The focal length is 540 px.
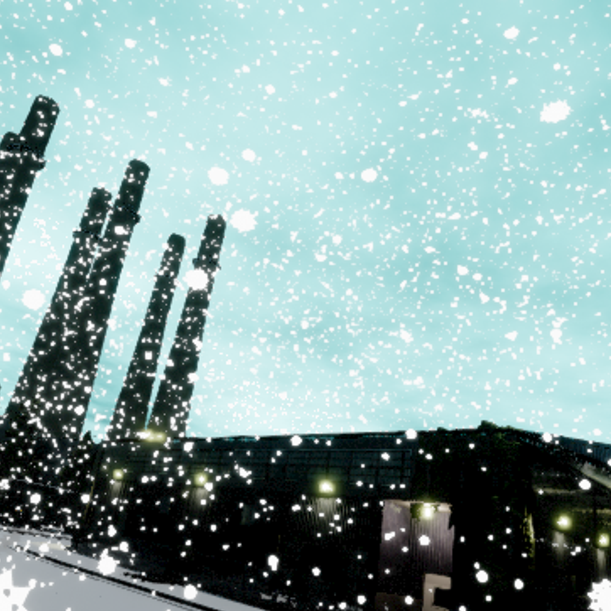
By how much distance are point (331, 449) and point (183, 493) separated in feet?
35.6

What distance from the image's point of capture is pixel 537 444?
1879 cm

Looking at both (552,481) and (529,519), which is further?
(552,481)

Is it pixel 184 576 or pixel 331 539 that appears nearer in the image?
pixel 331 539

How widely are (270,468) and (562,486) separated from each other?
508 inches

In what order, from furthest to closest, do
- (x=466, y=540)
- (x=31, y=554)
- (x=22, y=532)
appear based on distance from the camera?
(x=22, y=532) → (x=31, y=554) → (x=466, y=540)

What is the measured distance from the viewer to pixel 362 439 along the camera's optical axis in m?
23.4

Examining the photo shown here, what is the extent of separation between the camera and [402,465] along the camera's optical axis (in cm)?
2177

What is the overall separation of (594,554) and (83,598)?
2120 cm

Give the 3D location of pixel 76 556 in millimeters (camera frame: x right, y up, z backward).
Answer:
(-14679, -16452, -32073)

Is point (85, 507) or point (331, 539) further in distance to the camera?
point (85, 507)

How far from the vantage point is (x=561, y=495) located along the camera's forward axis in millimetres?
21819

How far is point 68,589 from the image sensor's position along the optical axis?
62.3 ft

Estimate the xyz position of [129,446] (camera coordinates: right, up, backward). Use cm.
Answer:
(-1234, -1028, -3585)

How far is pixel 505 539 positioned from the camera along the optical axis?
694 inches

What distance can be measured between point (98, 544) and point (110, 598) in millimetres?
16411

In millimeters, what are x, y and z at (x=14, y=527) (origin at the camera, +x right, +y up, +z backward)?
(-32353, -25308, -55309)

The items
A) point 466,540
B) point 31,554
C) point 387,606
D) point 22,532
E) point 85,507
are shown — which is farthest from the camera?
point 22,532

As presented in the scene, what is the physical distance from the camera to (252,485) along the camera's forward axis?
26.6m

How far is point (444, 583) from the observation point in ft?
67.5

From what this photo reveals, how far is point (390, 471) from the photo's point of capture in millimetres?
21987

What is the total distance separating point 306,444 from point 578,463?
11.5m

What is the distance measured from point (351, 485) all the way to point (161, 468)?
15.1 metres
